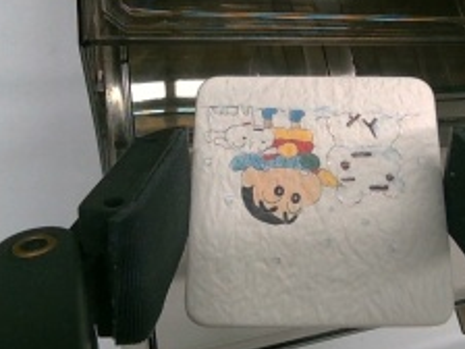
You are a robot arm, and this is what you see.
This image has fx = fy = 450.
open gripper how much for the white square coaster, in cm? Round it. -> Approx. 5 centimetres
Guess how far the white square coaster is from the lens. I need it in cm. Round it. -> Approx. 9 centimetres
